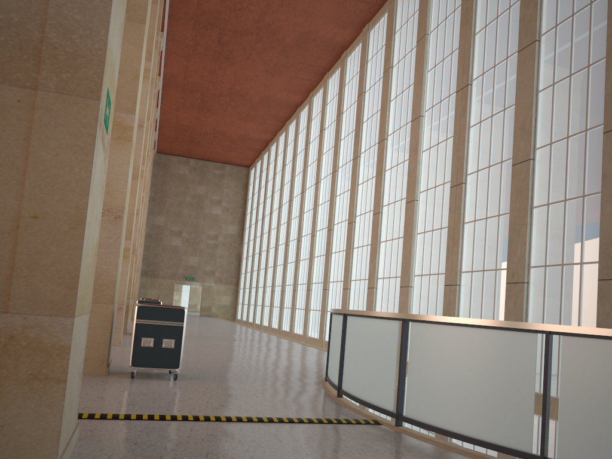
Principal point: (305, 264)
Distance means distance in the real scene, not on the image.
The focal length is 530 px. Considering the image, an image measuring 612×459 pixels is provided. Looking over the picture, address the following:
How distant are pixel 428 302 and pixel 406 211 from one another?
4255mm

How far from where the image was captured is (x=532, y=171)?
1491cm

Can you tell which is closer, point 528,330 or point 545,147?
point 528,330

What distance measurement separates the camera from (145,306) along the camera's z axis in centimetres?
1093

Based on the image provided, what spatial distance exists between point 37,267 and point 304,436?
13.3ft

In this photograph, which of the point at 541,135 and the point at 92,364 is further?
the point at 541,135

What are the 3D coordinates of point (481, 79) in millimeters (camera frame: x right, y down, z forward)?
(5949, -6254, 17937)

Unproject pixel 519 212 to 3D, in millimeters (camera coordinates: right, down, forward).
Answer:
(6115, -1480, 15136)

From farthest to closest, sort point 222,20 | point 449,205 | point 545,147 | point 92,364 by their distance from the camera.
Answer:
point 222,20
point 449,205
point 545,147
point 92,364

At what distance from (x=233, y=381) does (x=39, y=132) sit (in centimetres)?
786

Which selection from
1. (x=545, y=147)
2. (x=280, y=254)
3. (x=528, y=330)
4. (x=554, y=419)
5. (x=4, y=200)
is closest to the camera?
(x=4, y=200)

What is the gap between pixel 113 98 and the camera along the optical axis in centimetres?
624

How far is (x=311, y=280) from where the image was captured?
33577 millimetres

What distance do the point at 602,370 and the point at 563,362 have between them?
411mm

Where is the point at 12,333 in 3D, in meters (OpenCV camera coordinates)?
(-2.62, 0.62, 4.72)

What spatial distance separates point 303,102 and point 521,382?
36.5 metres

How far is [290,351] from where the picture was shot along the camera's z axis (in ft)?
69.4

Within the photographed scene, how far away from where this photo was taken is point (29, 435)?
4711 millimetres

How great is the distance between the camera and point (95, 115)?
16.5 ft

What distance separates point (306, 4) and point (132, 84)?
1877 cm

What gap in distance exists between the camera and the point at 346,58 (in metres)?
31.7

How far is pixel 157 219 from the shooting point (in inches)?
2261
